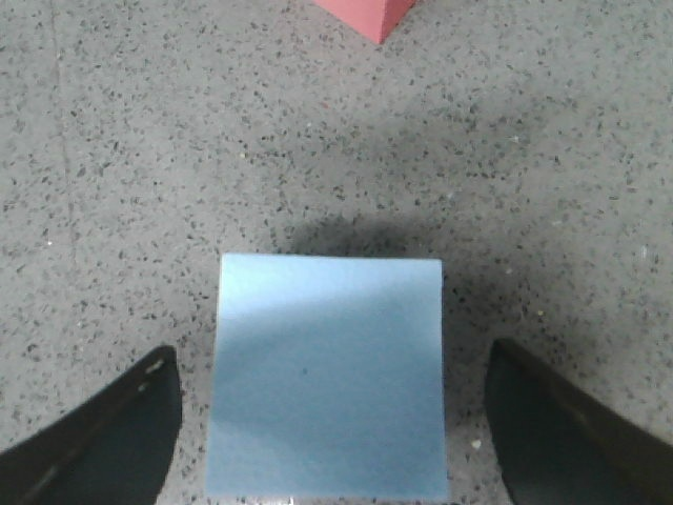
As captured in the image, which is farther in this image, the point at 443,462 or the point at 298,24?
the point at 298,24

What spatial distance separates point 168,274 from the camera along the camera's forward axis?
19.8cm

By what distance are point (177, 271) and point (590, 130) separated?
0.175 metres

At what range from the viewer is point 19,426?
0.185m

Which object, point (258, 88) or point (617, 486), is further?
point (258, 88)

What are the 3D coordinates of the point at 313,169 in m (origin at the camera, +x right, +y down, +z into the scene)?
(-0.008, -0.028, 0.208)

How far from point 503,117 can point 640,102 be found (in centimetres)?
5.8

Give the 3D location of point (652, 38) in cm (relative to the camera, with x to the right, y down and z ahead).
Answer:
(13.7, -8.6, 22.3)

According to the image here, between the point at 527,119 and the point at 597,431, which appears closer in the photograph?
the point at 597,431

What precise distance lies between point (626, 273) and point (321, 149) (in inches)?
5.03

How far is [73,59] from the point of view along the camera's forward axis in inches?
8.53

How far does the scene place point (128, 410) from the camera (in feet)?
0.292

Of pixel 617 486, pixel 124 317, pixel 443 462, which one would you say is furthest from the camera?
pixel 124 317

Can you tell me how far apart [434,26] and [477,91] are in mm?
34

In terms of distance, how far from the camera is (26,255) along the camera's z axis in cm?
19.9

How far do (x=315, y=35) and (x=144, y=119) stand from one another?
0.080 meters

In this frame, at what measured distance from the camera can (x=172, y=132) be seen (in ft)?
0.690

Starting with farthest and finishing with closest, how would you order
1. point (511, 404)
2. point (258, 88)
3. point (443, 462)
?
point (258, 88) > point (443, 462) > point (511, 404)

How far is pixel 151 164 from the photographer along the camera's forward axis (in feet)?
0.680

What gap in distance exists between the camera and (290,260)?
13.9 centimetres

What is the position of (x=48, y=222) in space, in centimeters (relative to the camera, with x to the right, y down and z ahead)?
(-11.0, -0.7, 20.1)

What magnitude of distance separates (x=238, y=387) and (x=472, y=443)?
0.099 m

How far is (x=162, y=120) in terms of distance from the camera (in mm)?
212
